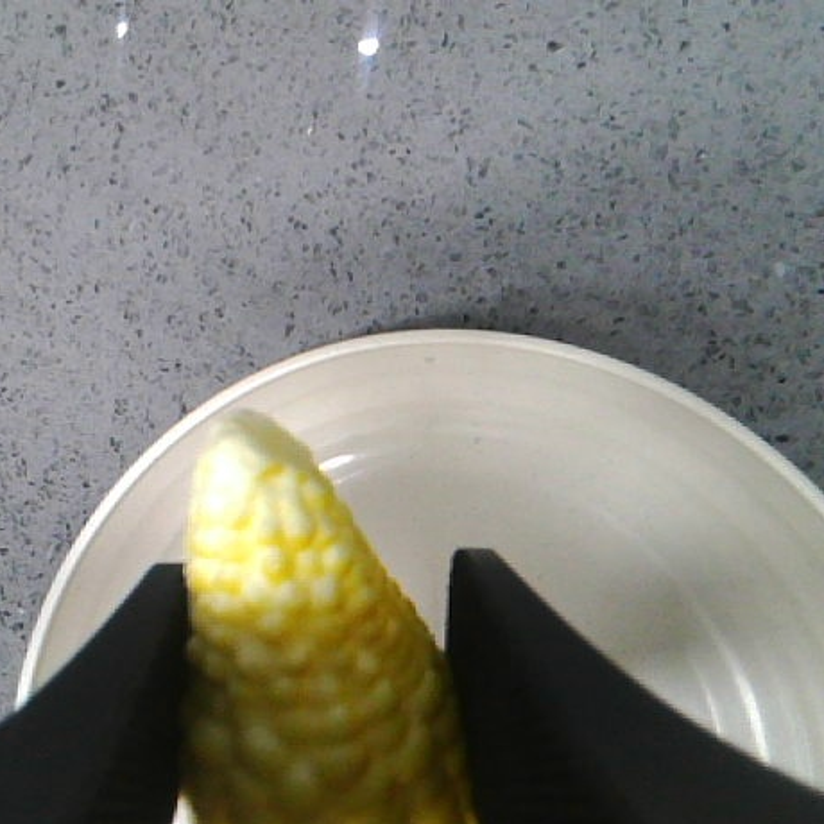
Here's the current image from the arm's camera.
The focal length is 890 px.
how far to the cream plate from the fingertips
Give it in centimeters. Round it. Leave out the unit.
=> 11
How far away from the fingertips is the corn, in centimeters? Round it. Leave out the unit.
=> 2
